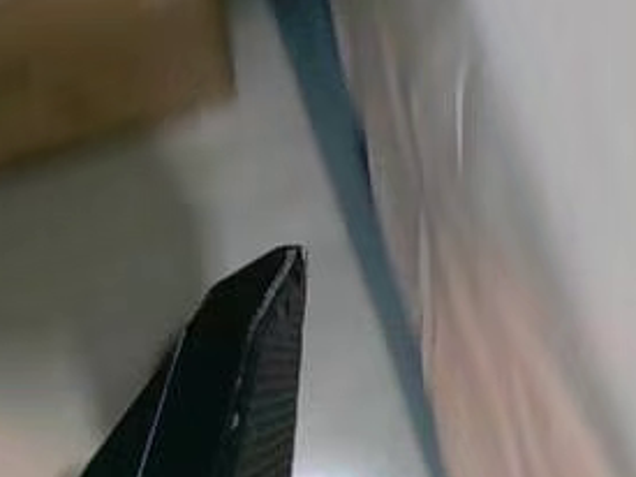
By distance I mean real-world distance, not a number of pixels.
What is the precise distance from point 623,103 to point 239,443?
21.2 cm

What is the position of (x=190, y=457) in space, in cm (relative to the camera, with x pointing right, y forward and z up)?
(-1.0, 7.8, -1.8)

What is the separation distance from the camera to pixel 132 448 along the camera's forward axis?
8.0 centimetres

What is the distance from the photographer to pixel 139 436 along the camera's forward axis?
0.08 m

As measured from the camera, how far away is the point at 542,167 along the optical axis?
26.1cm

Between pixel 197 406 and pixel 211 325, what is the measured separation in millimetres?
11

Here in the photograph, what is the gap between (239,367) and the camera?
0.09 metres

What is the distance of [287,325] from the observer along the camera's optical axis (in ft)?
0.34

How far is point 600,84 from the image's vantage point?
0.26 m

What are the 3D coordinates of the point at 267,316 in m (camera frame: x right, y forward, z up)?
(-0.005, 0.094, -0.008)

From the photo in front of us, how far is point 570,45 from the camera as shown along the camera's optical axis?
264 millimetres

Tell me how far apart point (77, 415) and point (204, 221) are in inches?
6.43

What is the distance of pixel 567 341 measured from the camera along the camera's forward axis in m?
0.26

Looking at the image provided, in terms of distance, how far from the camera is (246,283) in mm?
101

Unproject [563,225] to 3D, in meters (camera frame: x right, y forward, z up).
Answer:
(0.070, 0.259, 0.004)

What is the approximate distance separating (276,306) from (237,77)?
24.01 inches

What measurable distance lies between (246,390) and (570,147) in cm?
19.7
